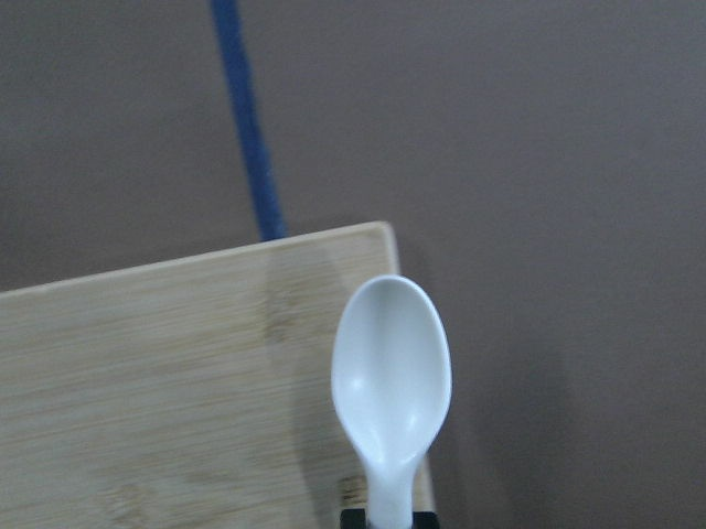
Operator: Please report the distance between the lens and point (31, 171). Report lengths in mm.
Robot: Approximately 188 mm.
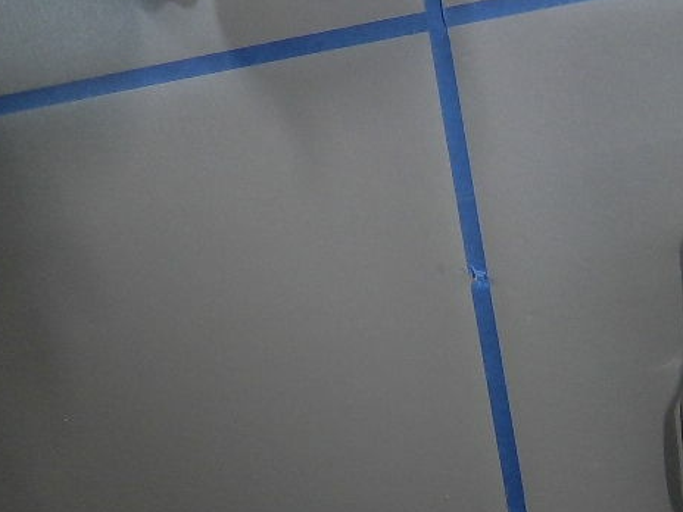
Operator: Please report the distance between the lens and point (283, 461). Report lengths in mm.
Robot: Approximately 370 mm.
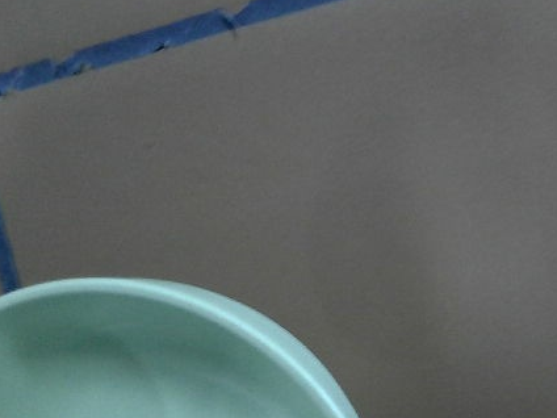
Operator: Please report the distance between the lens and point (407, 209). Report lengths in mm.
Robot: Approximately 245 mm.
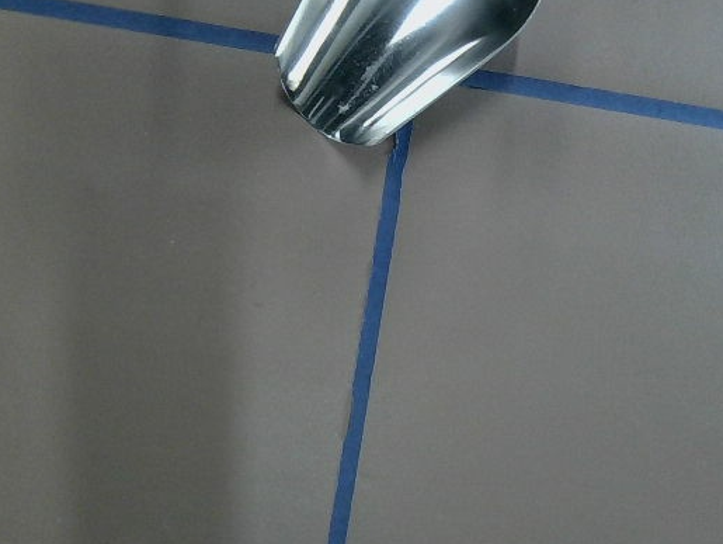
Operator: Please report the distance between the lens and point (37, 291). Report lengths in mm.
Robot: Approximately 350 mm.
